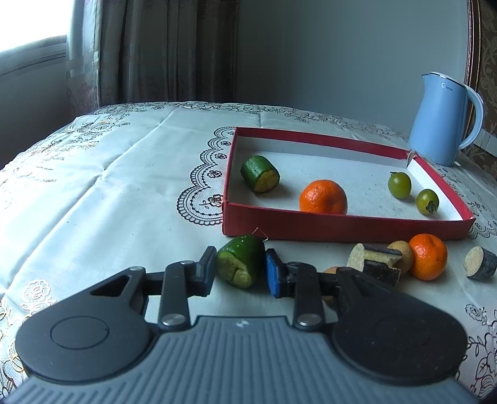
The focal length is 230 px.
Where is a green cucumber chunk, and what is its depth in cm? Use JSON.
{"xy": [260, 174], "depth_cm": 22.9}
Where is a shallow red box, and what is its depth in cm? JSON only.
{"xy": [342, 228], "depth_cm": 17.8}
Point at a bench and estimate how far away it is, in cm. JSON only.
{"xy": [93, 186], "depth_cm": 23.4}
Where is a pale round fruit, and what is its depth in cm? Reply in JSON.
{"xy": [406, 256], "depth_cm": 14.7}
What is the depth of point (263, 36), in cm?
103.6
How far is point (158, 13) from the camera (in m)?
0.612
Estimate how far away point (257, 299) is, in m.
0.142
